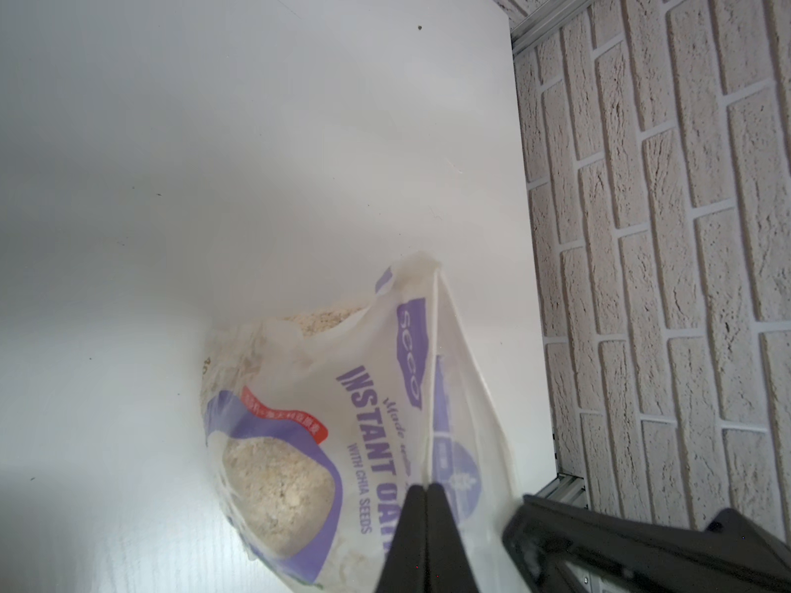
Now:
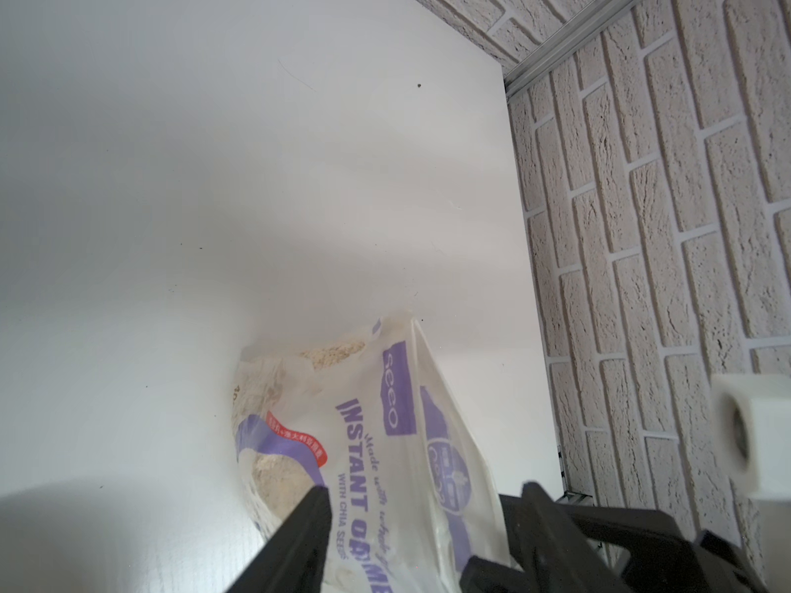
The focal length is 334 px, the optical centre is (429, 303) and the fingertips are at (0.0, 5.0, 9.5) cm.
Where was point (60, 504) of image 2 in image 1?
out of view
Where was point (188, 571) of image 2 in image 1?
[147, 572]
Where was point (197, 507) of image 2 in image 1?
[156, 500]
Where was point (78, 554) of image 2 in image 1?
[3, 558]
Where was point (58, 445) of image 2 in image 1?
out of view
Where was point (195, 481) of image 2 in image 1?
[154, 470]
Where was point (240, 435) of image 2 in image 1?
[209, 415]
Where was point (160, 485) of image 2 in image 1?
[111, 475]
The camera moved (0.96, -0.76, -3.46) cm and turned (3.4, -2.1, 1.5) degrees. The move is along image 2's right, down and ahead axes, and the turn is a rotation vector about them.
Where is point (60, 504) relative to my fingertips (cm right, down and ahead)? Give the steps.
Same point in image 1: out of view, so can't triangulate
Depth by eye ≈ 19.2 cm
Right of the camera ≈ -21.4 cm
Down from the camera ≈ 10.9 cm
Offset = (right, down, depth) − fingertips = (-21.4, 10.9, 19.2) − (0.0, 5.0, 9.5) = (-21.4, 5.9, 9.7) cm
Would closing now pinch that exact spot? no
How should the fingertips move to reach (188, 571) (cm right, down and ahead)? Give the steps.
Same point in image 1: (147, 572)
Lens distortion: small
Corrected for the turn = (147, 572) rotated by (-3.4, 2.1, -1.5) degrees = (161, 605)
Disparity in y = 605 − 571 = 34 px
Pixels from centre = 605 − 303 = 302 px
Depth = (focal length × move down − pixels from centre × move ahead) / disparity = (334 × (-0.76) − 302 × (-3.46)) / 34 = (-253.84 − (-1044.92)) / 34 = 791.08 / 34 = 23.3 cm
Right of the camera ≈ -16.8 cm
Down from the camera ≈ 17.7 cm
Offset = (right, down, depth) − fingertips = (-16.8, 17.7, 23.3) − (0.0, 5.0, 9.5) = (-16.8, 12.7, 13.8) cm
Would closing now pinch that exact spot? no
